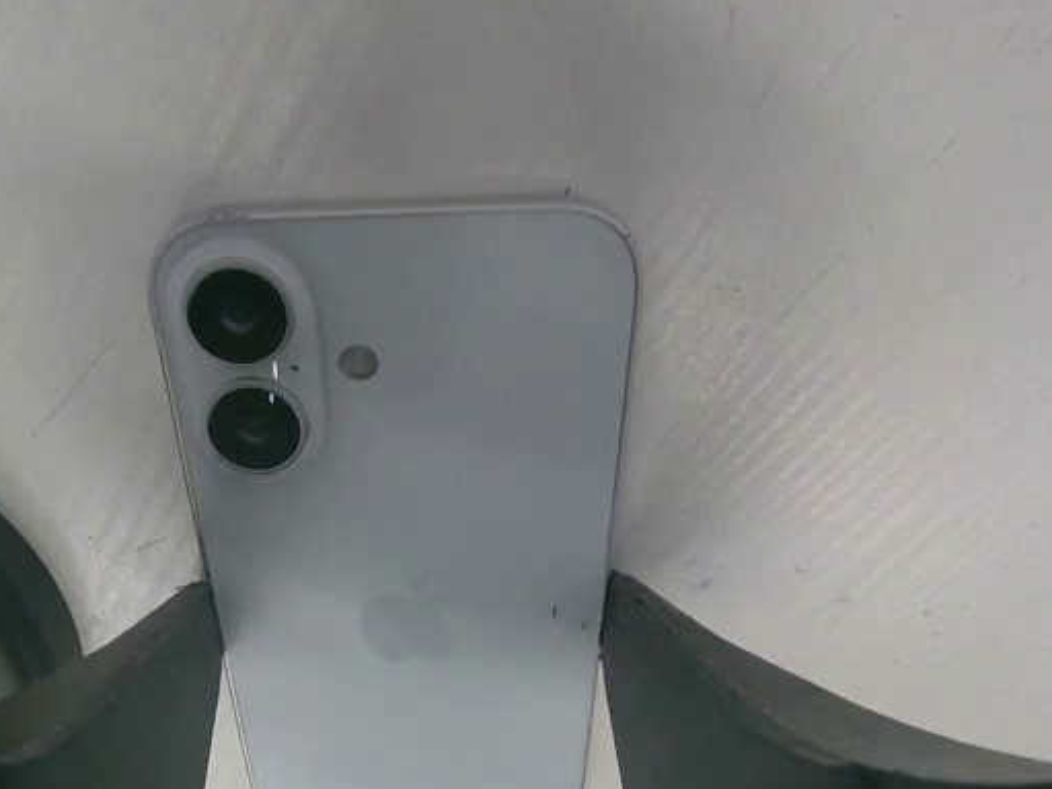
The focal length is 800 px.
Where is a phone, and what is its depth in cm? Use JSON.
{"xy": [397, 379], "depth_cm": 12.8}
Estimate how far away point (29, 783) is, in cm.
7.3
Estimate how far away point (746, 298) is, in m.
0.12
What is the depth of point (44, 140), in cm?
10.9
